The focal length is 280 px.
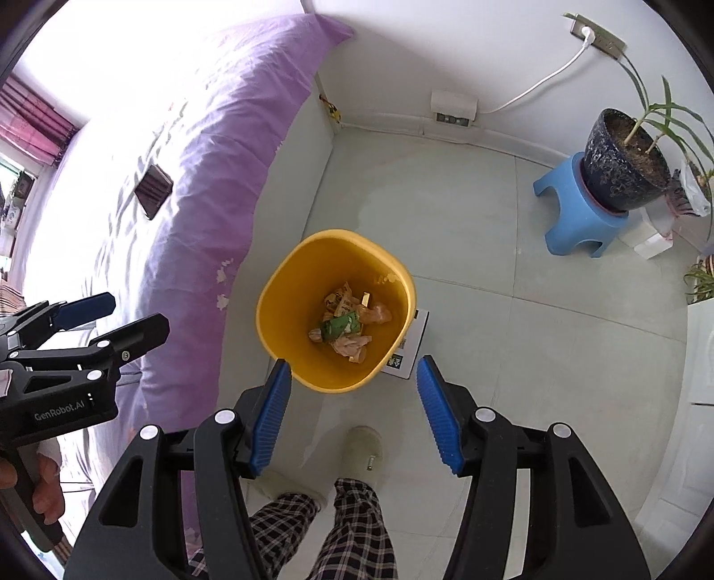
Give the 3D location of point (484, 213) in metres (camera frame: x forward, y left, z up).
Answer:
(0.757, -0.398, 0.247)

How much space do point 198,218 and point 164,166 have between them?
170 mm

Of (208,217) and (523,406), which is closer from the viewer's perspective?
(208,217)

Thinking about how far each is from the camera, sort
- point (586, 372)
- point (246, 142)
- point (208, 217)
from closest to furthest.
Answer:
point (208, 217)
point (246, 142)
point (586, 372)

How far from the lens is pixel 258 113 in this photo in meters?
0.41

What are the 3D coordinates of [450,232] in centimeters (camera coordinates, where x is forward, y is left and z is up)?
(76.4, -27.9, 17.9)

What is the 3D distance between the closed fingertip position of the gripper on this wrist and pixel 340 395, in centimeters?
64.1

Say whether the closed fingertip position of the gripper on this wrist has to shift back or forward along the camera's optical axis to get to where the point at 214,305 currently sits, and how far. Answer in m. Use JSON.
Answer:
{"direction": "forward", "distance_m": 0.291}

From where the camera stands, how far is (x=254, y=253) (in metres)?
0.60

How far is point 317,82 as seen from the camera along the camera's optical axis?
64.1cm

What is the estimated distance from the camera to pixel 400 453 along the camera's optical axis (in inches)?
25.92

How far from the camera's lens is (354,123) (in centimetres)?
86.7

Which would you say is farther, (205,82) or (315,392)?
(315,392)

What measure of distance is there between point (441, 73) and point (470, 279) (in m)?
0.61

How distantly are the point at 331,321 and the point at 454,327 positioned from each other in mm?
357

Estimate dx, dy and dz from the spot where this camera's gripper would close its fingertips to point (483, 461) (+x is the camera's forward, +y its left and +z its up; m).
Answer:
(-0.069, -0.034, -0.010)

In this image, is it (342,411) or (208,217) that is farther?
(342,411)

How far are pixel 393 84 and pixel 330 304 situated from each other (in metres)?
0.69

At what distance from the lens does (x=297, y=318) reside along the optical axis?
0.53 m

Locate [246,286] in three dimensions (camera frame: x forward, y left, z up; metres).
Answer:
(0.596, 0.249, 0.016)

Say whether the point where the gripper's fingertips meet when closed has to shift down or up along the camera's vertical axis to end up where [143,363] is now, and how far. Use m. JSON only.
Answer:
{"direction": "down", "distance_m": 0.073}

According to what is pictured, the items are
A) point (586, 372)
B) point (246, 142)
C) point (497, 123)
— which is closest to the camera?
point (246, 142)

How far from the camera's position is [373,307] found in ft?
1.92

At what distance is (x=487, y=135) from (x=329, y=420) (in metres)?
1.04

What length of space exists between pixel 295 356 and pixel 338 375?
0.09 m

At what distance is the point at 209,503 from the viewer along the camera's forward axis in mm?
44

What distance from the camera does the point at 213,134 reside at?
363mm
